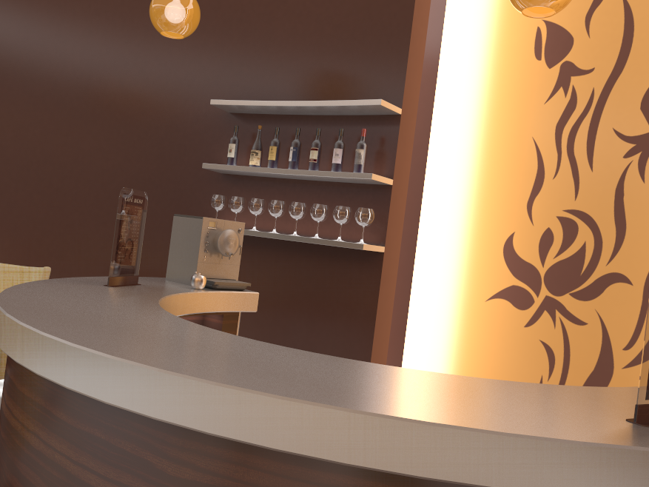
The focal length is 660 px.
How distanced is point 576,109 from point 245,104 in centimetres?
213

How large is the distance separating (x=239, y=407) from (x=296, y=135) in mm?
3292

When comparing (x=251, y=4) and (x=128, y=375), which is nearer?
(x=128, y=375)

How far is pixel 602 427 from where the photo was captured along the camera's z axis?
128 centimetres

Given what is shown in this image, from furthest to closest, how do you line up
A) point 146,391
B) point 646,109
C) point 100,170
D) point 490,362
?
point 100,170
point 490,362
point 646,109
point 146,391

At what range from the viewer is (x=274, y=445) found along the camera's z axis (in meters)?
1.20

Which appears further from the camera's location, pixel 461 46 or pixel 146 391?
pixel 461 46

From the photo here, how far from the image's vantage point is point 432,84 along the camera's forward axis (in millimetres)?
5596

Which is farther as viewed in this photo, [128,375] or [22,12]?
[22,12]

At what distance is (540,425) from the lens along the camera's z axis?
1.23 m

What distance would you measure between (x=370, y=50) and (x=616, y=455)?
350 cm

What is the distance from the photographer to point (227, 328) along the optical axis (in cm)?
324

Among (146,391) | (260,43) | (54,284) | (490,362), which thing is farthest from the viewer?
(260,43)

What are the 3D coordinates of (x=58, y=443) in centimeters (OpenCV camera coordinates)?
(-62, 47, 153)

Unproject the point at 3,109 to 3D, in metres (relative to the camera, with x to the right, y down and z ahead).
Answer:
(-2.56, -1.07, 5.18)

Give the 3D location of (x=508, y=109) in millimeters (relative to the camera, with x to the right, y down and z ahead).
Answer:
(1245, -903, 4444)

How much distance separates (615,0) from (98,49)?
3699 millimetres

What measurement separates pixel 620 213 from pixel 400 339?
2.27 meters

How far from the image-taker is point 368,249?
3.94 metres

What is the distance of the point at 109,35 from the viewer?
5061 millimetres

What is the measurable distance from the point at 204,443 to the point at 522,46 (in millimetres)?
3884

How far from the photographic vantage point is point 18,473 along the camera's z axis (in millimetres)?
1669

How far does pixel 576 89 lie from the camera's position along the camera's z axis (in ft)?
13.5
